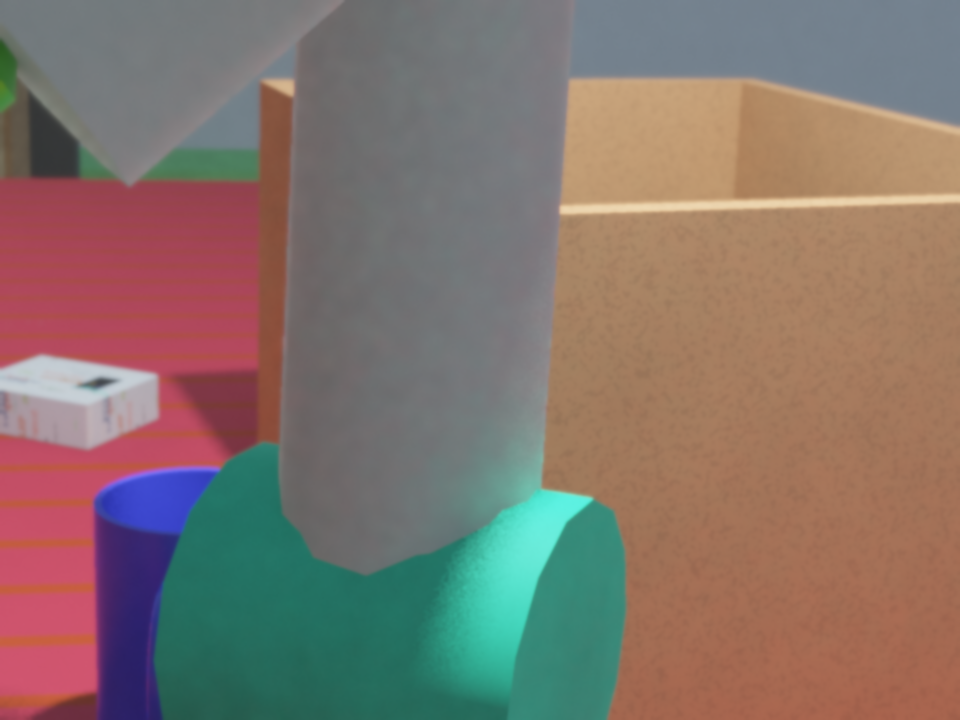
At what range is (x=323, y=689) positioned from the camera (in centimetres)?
50.2

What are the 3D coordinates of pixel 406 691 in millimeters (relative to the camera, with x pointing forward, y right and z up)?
(493, -20, -91)

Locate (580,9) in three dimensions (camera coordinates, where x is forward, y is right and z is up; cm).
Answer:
(481.7, 26.8, 93.5)

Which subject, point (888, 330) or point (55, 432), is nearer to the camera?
point (888, 330)

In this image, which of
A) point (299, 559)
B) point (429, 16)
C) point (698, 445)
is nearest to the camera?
point (429, 16)

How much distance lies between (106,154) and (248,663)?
33.9cm

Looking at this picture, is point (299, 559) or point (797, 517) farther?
point (797, 517)

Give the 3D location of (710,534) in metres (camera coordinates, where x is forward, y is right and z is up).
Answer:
(0.673, 0.086, -0.065)

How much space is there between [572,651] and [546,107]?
0.518 feet

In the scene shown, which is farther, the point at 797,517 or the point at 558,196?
the point at 797,517

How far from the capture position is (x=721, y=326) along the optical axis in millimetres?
652

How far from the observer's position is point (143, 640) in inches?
25.37

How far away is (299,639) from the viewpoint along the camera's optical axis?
505 mm

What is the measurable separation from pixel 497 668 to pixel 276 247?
0.51 metres

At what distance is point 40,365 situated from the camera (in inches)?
43.98

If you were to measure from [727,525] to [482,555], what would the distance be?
19.8 cm

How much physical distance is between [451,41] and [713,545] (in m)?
0.27

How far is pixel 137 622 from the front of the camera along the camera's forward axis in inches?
25.34

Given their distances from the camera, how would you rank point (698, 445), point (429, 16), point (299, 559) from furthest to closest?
point (698, 445) > point (299, 559) > point (429, 16)

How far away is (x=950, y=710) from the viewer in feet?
2.41

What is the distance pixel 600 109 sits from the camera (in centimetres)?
103.5

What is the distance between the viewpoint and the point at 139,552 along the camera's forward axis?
0.64 meters

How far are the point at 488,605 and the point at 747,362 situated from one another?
8.09 inches
